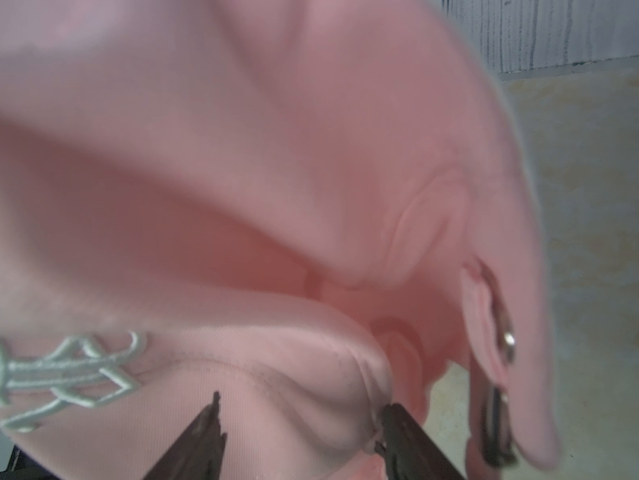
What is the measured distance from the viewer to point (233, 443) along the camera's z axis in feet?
0.374

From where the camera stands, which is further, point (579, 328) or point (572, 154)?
point (572, 154)

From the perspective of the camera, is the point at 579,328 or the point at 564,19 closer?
the point at 579,328

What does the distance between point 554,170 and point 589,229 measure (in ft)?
0.233

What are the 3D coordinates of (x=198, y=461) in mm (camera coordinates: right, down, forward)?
(-31, 52, 63)

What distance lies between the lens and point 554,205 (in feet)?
0.952

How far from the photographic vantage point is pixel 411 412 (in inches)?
7.07

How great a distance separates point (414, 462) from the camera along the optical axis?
0.064m

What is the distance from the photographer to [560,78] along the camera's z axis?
35.3cm

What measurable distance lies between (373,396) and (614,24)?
1.508 ft

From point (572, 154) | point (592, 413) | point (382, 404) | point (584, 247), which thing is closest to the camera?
point (382, 404)

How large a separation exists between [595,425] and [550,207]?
0.183m

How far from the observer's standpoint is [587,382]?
0.220 m

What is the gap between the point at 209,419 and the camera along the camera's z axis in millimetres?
74

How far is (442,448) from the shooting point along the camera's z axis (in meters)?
0.241

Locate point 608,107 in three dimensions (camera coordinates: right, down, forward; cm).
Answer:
(30.3, -12.9, 31.0)

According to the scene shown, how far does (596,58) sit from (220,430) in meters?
0.512
